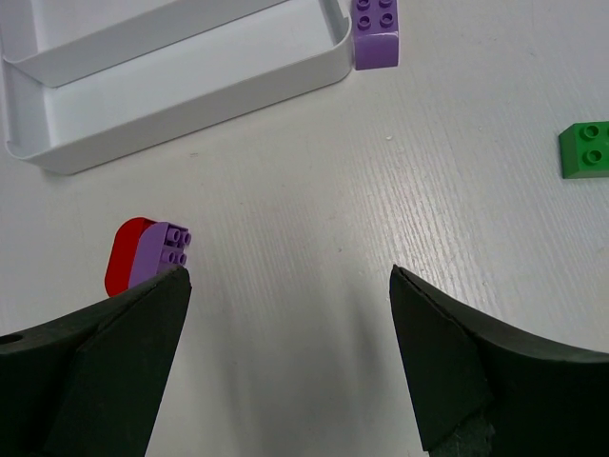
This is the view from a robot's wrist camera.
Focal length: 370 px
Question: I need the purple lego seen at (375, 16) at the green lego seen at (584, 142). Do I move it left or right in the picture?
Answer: right

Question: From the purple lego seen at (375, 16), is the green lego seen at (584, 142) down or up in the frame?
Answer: down

